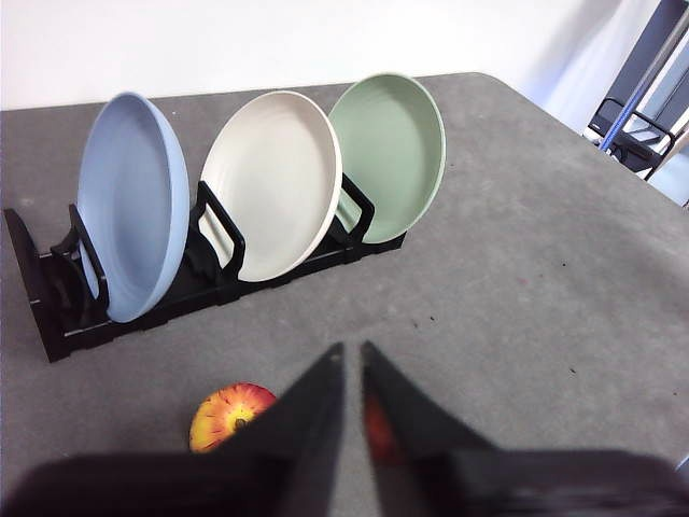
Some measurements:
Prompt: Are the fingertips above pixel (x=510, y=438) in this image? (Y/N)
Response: Y

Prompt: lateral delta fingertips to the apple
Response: 3.6 inches left

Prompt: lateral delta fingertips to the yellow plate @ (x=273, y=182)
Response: 3.4 inches left

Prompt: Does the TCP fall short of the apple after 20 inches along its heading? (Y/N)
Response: N

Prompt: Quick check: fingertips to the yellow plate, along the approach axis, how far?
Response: 16.8 inches

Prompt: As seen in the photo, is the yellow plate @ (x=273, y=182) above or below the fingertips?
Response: above

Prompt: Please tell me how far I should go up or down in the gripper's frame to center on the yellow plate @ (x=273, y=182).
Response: 1.5 inches down

